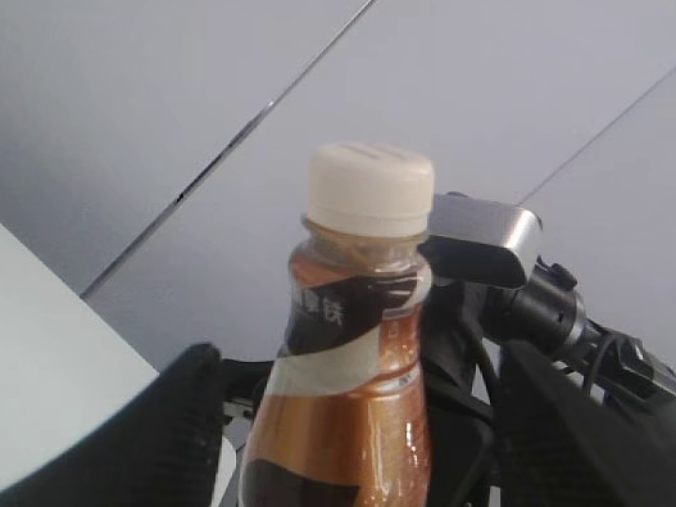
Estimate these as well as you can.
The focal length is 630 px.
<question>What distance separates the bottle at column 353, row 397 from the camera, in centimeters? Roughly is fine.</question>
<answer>15 centimeters</answer>
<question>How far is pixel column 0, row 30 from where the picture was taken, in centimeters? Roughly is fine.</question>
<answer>88 centimeters</answer>
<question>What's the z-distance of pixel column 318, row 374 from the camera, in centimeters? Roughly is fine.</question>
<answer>15 centimeters</answer>
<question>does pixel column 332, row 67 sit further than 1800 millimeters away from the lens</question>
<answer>no</answer>
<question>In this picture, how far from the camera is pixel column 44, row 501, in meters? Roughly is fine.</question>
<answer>0.07 meters</answer>
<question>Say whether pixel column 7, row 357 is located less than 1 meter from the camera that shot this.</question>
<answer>yes</answer>
